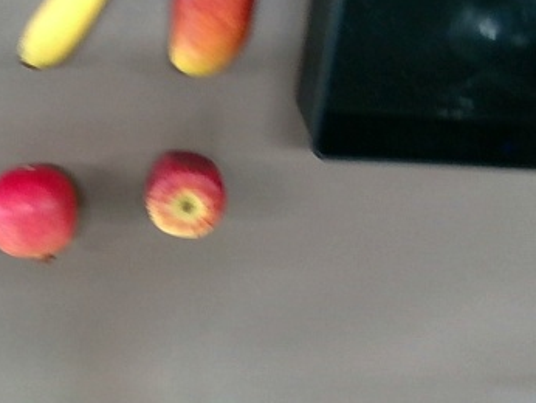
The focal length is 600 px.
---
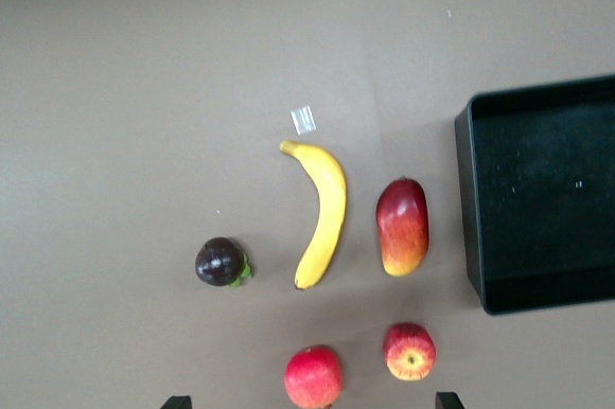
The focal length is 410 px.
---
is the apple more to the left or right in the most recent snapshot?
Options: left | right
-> right
